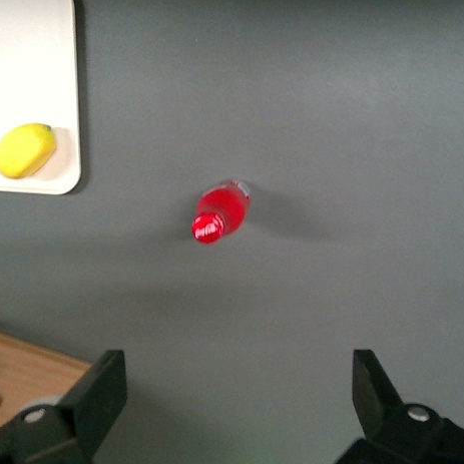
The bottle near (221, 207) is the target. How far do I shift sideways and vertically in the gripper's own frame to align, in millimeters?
27 millimeters to the left, then 41 millimeters up
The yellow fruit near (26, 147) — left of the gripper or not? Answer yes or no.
yes
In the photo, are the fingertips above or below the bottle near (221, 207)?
below
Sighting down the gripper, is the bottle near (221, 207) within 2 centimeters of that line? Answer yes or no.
no
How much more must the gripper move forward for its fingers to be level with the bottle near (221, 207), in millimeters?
220 millimeters
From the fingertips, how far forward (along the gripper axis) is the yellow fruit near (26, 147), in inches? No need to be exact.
13 inches
